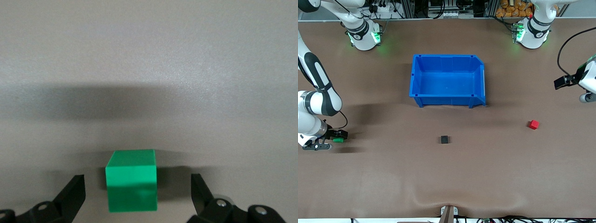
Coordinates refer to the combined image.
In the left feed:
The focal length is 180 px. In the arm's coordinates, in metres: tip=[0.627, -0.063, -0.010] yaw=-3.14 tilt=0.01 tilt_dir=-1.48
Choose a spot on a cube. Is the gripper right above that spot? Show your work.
Cube: pixel (131, 185)
Going straight down, the gripper lands at: (138, 177)
Gap right in the picture ≈ -0.002 m
Gap up in the picture ≈ 0.014 m, ignoring height (the point only appears below the landing spot because of the viewpoint)
Picture right, in the arm's axes = (cos(yaw), sin(yaw)) = (cos(-3.14), sin(-3.14)) = (-1.000, -0.002)
Picture up, in the arm's axes = (-sin(yaw), cos(yaw)) = (0.002, -1.000)
Move = gap right · picture right + gap up · picture up = -0.002 · (-1.000, -0.002) + 0.014 · (0.002, -1.000) = (0.002, -0.014) m
Target = tip + move = (0.627, -0.063) + (0.002, -0.014) = (0.629, -0.077) m
Distance to move = √(0.002² + (-0.014)²) = 0.014 m
Lined up (within 0.02 m)? 0.014 < 0.02, so yes
